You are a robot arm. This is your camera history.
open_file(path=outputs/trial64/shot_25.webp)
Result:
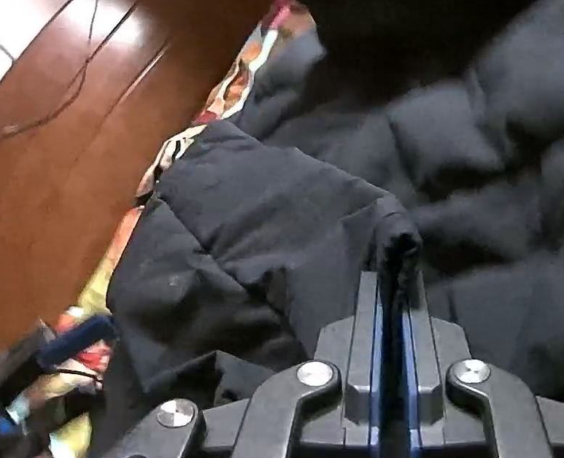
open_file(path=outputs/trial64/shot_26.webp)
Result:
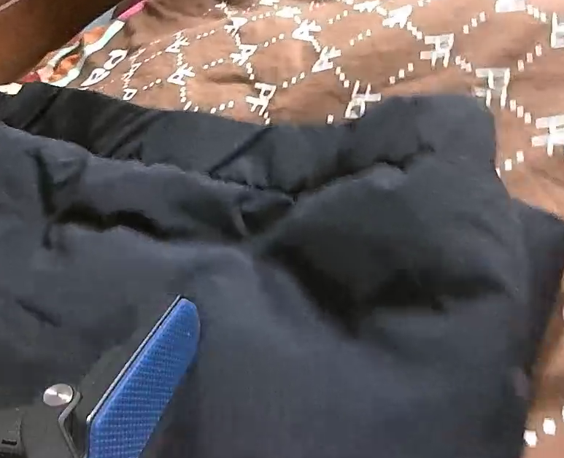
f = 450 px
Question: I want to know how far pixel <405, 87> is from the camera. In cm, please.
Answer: 31.9cm.

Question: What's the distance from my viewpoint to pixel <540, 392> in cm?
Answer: 14.7cm.

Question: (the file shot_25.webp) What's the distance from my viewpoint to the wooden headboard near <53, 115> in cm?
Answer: 94.6cm.

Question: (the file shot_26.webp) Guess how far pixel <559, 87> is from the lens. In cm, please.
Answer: 23.5cm.

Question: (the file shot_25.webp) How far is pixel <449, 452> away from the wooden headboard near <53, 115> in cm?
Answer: 109.1cm.

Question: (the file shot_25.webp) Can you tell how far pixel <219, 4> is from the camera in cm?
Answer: 116.7cm.

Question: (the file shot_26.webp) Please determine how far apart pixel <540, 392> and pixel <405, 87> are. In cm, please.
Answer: 24.7cm.

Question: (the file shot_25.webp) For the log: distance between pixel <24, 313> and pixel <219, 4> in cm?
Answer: 96.0cm.

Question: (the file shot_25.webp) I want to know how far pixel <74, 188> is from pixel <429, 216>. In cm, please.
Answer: 95.9cm.

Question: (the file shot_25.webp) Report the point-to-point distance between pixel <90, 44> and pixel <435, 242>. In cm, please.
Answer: 107.9cm.

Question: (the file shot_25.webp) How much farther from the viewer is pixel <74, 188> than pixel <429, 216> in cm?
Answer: 77.5cm.

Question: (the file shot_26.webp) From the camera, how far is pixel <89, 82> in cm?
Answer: 67.0cm.

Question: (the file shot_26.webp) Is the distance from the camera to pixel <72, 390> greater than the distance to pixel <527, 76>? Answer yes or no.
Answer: No.

